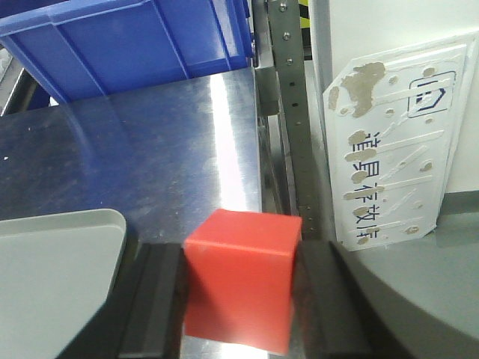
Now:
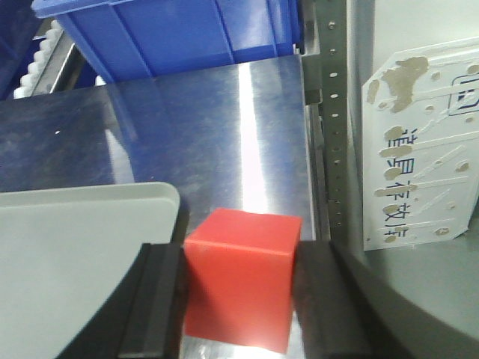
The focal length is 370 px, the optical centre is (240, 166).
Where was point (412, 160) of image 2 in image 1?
[377, 163]
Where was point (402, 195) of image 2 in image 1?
[370, 197]
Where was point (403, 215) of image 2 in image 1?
[373, 217]
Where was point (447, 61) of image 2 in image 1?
[402, 66]
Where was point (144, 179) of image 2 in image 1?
[94, 204]
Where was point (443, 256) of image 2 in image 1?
[415, 254]
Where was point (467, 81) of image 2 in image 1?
[423, 84]
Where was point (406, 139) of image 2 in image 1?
[370, 143]
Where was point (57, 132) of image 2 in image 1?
[5, 157]
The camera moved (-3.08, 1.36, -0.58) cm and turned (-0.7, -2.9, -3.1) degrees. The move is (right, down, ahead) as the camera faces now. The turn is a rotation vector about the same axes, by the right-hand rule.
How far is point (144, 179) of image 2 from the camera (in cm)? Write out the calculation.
Match in image 1: (94, 204)
Lens distortion: small
Corrected for the turn = (94, 204) rotated by (0.7, 2.9, 3.1) degrees = (114, 191)
Shift in x = 114 - 144 = -30 px
Pixels from centre = 114 - 240 = -126 px
Depth = (focal length * move right - pixels from centre * move ahead) / shift = (370 * (-3.08) - (-126) * (-0.58)) / (-30) = (-1139.6 - 73.08) / (-30) = -1212.68 / (-30) = 40.4 cm
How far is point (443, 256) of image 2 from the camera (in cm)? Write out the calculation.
Match in image 1: (415, 254)
Lens distortion: small
Corrected for the turn = (415, 254) rotated by (0.7, 2.9, 3.1) degrees = (433, 261)
Shift in x = 433 - 443 = -10 px
Pixels from centre = 433 - 240 = 193 px
Depth = (focal length * move right - pixels from centre * move ahead) / shift = (370 * (-3.08) - 193 * (-0.58)) / (-10) = (-1139.6 - (-111.94)) / (-10) = -1027.66 / (-10) = 102.8 cm
